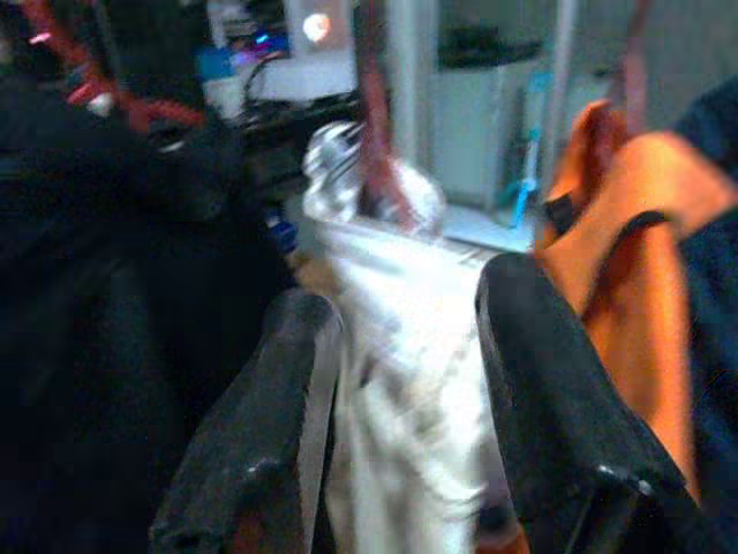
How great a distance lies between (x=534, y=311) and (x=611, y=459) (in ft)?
0.087

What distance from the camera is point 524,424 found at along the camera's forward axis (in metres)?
0.067

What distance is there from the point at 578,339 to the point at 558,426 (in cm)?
1.6

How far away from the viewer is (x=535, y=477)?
64 mm

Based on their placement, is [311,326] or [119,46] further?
[119,46]

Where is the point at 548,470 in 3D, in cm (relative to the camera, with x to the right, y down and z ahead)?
(2.4, 2.6, 6.2)

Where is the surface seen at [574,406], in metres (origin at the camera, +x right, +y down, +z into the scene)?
(0.027, 0.017, 0.062)

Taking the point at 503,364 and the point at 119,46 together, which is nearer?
the point at 503,364

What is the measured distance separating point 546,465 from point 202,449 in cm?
4.6

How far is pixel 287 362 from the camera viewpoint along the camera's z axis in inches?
2.84

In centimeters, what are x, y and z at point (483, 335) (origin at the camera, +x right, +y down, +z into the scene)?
(2.1, 1.1, 8.6)

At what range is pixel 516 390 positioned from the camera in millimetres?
70

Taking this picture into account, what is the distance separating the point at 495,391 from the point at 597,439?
0.021 meters

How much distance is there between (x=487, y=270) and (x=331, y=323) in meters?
0.034

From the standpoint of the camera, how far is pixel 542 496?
0.206 feet

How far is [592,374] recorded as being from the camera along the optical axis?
2.57 inches

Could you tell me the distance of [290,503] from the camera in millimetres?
60

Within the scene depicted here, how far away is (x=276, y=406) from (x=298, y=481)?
0.035 ft

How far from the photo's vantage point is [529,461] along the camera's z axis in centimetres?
6.6

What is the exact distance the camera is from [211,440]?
62 mm
